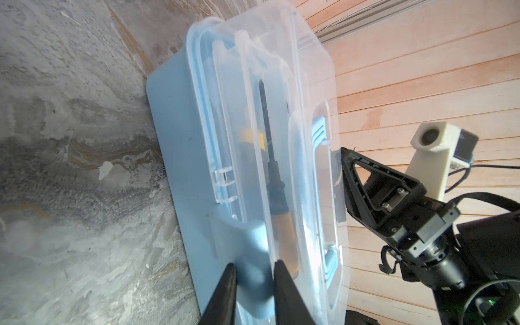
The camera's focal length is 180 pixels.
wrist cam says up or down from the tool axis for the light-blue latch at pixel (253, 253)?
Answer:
Up.
